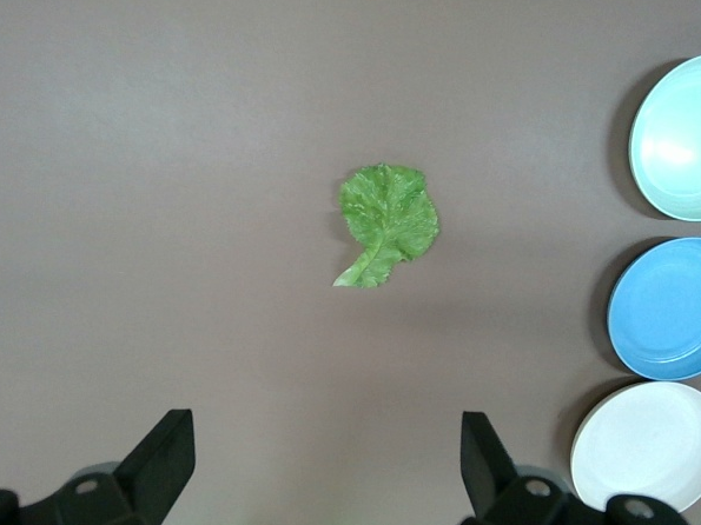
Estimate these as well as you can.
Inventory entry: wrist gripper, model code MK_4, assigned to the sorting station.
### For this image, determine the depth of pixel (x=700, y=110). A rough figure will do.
22 inches.

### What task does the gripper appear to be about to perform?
Picking up a green leaf

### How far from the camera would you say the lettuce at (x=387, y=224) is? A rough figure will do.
22 inches.

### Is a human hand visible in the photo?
No, a human hand is not visible in the photo.

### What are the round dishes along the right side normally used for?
Serving food

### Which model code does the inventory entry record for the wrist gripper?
The recorded model code is MK_4.

